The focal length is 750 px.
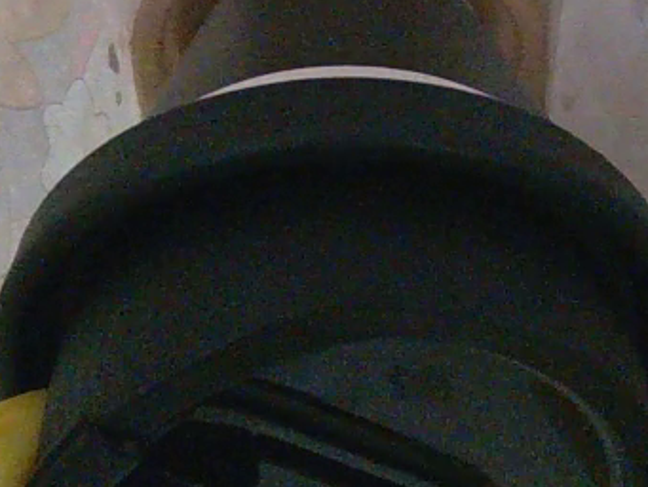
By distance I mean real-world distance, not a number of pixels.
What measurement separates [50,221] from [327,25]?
4.5cm

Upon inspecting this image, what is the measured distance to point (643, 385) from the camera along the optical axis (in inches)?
2.95

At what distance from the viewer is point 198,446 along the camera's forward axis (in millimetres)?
76

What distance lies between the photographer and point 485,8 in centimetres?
17.1

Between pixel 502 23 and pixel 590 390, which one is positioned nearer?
pixel 590 390

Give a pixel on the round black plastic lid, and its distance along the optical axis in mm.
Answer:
(352, 341), 65 mm

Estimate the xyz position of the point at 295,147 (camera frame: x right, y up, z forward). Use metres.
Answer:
(-0.003, 0.009, 0.070)

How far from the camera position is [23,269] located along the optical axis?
0.267ft

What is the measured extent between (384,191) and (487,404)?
23 mm

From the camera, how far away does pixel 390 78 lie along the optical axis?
0.277ft

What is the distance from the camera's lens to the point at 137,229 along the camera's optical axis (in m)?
0.079

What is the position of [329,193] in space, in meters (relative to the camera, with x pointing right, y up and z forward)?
(0.001, 0.005, 0.073)

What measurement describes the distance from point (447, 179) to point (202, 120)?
1.00 inches

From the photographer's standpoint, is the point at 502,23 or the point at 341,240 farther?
the point at 502,23

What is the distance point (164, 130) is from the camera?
0.252 ft

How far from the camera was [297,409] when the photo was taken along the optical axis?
72 mm
